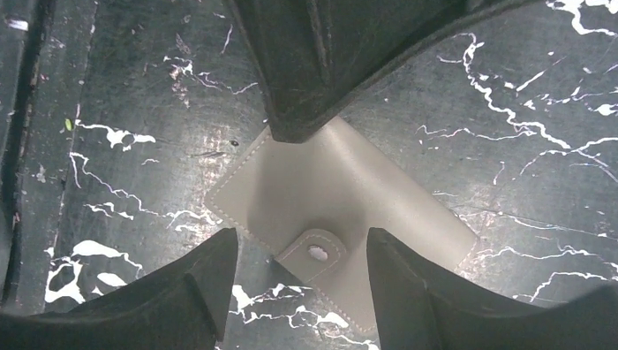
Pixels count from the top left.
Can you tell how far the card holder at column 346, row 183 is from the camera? 15.8 centimetres
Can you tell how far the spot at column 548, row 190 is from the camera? 21.0 centimetres
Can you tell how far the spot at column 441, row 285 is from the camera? 8.5 centimetres
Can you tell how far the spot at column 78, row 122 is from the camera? 20.7 centimetres
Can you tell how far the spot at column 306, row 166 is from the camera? 15.8 centimetres
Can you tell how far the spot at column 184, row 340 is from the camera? 8.3 centimetres
